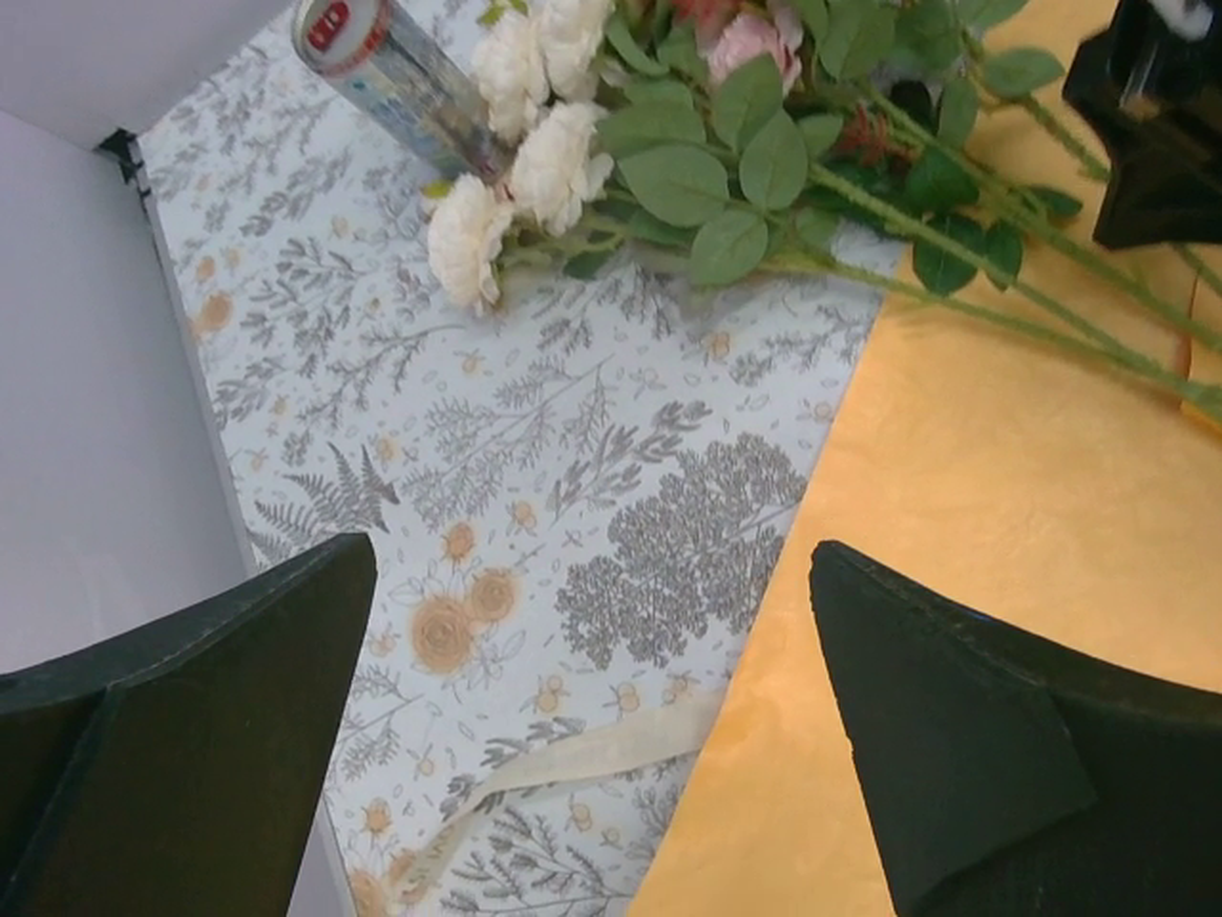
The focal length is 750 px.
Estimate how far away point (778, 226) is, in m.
0.361
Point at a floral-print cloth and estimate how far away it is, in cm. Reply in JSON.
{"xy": [575, 469], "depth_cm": 42.4}
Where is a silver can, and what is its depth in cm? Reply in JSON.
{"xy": [363, 46], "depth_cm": 34.6}
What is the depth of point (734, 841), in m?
0.348
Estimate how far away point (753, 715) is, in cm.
35.9
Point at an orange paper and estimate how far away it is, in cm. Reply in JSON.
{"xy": [1045, 491], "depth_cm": 33.3}
